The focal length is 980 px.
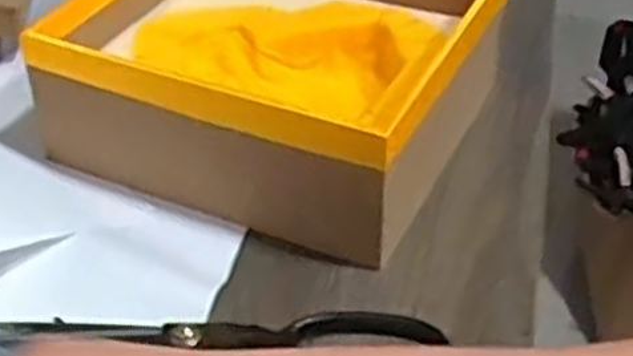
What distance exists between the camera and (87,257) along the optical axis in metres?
0.562

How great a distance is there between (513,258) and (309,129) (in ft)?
0.542

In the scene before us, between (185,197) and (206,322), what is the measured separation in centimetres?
12.1

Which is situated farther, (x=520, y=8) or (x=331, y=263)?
(x=520, y=8)

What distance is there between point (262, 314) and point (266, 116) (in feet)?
0.359

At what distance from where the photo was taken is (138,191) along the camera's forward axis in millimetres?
631

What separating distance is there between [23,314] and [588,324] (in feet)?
3.739

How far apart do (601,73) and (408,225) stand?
1.000m

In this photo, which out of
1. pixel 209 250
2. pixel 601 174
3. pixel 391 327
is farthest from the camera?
pixel 601 174

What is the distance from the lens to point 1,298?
0.537 m

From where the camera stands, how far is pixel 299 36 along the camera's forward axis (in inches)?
27.66

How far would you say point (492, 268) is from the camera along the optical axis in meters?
0.605

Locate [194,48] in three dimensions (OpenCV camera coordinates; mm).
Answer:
(-85, -91, 677)

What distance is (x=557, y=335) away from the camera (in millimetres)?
1534

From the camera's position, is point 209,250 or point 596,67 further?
point 596,67

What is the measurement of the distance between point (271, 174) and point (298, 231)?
0.139ft

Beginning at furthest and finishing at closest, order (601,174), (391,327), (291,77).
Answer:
1. (601,174)
2. (291,77)
3. (391,327)

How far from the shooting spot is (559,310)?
153.6 cm

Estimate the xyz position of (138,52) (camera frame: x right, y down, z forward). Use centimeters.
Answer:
(-12.1, -8.6, 65.9)

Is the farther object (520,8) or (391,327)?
(520,8)

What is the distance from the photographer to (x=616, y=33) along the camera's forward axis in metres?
1.540

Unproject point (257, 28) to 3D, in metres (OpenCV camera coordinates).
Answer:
(-0.042, -0.107, 0.693)

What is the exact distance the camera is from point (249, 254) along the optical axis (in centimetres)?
57.3
